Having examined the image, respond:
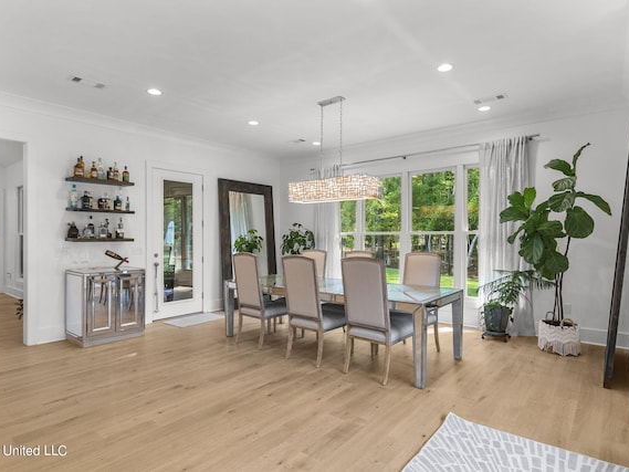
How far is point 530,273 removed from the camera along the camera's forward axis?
4504 mm

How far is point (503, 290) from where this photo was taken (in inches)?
183

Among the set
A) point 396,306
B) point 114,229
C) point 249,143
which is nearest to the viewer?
point 396,306

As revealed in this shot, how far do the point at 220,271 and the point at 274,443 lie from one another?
447 cm

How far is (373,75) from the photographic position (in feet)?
12.1

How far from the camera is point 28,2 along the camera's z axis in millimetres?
2590

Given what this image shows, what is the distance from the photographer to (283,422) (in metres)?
2.67

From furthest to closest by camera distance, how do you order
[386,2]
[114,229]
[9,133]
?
1. [114,229]
2. [9,133]
3. [386,2]

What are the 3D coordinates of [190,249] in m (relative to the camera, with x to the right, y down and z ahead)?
(-1.92, 0.21, 6.23)

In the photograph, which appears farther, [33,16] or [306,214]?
[306,214]

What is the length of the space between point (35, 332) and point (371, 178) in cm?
415

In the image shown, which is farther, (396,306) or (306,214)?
(306,214)

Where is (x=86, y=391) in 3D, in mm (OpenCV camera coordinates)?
(-1808, 1239, 3207)

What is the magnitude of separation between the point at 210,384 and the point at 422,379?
1764 mm

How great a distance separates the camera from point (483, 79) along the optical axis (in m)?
3.75

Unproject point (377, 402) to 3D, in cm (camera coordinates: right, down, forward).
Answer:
(47, 125, 297)

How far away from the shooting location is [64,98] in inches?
173

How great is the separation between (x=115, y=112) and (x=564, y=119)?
17.6 feet

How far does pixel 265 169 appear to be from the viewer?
7391mm

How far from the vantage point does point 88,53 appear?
3.29 metres

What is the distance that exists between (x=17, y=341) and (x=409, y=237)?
5.25m

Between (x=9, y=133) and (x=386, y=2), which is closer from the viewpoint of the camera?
(x=386, y=2)

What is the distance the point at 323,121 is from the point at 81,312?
364 cm
